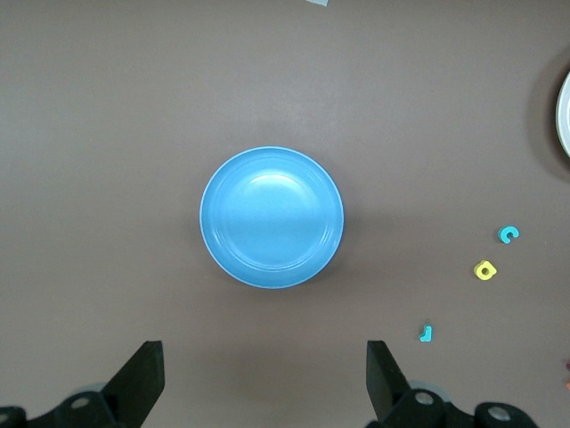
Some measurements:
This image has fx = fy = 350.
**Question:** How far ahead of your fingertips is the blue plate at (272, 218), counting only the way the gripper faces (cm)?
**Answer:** 33.2 centimeters

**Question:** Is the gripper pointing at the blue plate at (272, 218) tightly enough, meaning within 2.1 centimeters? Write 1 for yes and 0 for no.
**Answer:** 0

